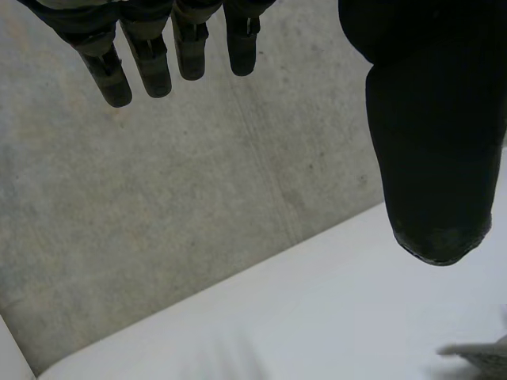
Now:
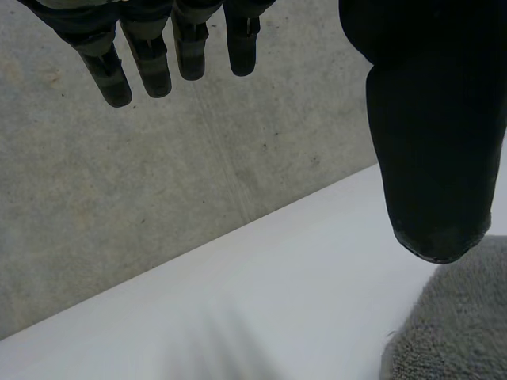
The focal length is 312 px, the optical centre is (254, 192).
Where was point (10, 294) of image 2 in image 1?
[71, 314]
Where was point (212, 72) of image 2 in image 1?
[259, 96]
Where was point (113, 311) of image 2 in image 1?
[167, 334]
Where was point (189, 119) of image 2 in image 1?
[237, 142]
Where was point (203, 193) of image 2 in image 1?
[251, 215]
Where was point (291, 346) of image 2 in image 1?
out of view
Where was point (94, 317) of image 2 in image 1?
[149, 340]
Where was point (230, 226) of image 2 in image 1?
[278, 248]
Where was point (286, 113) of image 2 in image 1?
[332, 133]
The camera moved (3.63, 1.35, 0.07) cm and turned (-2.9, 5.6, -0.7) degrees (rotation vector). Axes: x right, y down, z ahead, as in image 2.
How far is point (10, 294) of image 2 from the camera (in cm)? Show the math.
Match in image 1: (71, 314)
Lens distortion: small
Corrected for the turn = (71, 314) rotated by (2.9, -5.6, 0.7) degrees = (30, 301)
Disparity in x = 30 - 10 = 20 px
Pixels from centre = 30 - 254 = -224 px
Depth = (focal length * move right - pixels from centre * move ahead) / disparity = (312 * 3.63 - (-224) * 0.07) / 20 = (1132.56 - (-15.68)) / 20 = 1148.24 / 20 = 57.4 cm
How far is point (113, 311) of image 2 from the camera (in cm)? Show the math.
Match in image 1: (167, 334)
Lens distortion: small
Corrected for the turn = (167, 334) rotated by (2.9, -5.6, 0.7) degrees = (134, 318)
Disparity in x = 134 - 113 = 21 px
Pixels from centre = 134 - 254 = -120 px
Depth = (focal length * move right - pixels from centre * move ahead) / disparity = (312 * 3.63 - (-120) * 0.07) / 21 = (1132.56 - (-8.4)) / 21 = 1140.96 / 21 = 54.3 cm
